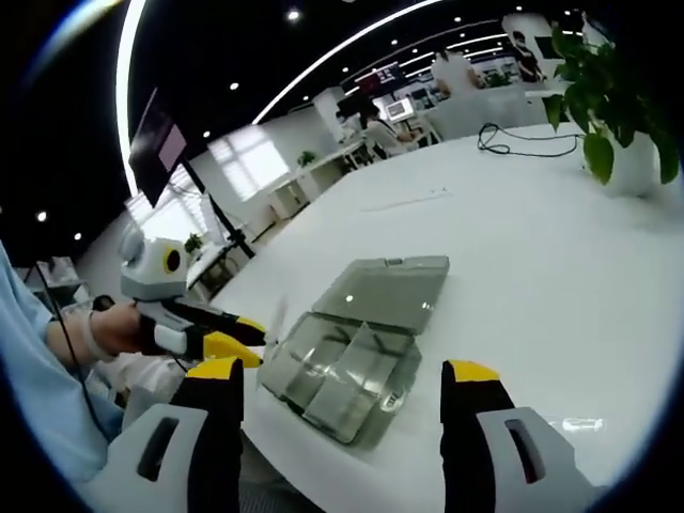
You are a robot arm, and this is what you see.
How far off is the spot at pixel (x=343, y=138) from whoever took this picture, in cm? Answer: The camera is separated from the spot at pixel (x=343, y=138) by 392.7 centimeters.
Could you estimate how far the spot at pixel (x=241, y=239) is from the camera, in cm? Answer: From the viewpoint of this photo, the spot at pixel (x=241, y=239) is 100.5 centimeters away.
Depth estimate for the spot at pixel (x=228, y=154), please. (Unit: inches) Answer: The camera sees the spot at pixel (x=228, y=154) at a depth of 165.8 inches.
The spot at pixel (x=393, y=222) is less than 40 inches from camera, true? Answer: yes
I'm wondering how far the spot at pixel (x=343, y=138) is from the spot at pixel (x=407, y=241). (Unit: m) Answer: The estimated distance from the spot at pixel (x=343, y=138) to the spot at pixel (x=407, y=241) is 4.245 meters.
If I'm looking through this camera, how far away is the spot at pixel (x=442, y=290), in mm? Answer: The spot at pixel (x=442, y=290) is at a depth of 263 millimeters.
